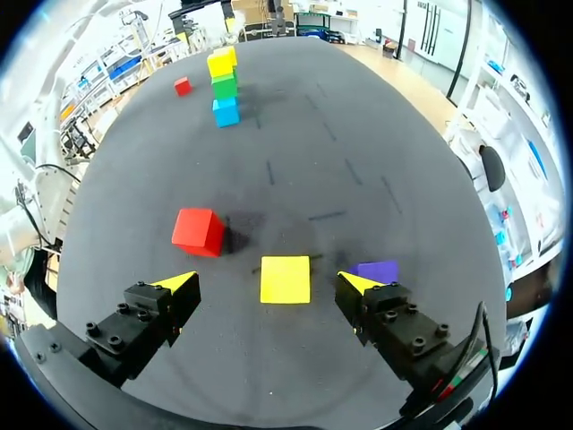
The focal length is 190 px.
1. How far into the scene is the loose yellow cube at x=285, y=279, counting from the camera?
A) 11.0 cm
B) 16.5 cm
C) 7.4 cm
A
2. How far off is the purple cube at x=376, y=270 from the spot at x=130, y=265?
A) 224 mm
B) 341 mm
A
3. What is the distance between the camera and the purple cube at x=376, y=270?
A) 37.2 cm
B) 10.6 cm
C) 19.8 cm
B
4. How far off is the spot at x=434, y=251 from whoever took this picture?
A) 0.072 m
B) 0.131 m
B
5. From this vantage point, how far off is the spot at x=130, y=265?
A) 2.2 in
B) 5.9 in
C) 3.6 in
B
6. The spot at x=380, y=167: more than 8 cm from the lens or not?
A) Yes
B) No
A
